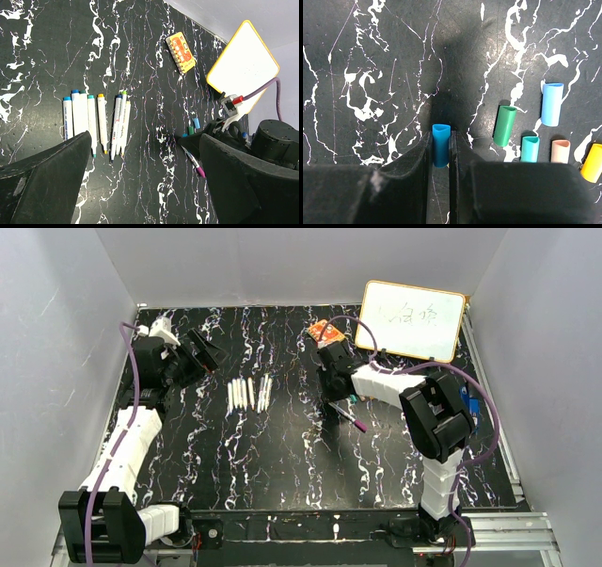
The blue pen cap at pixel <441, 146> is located 0.020 m from the end effector's fingertips.
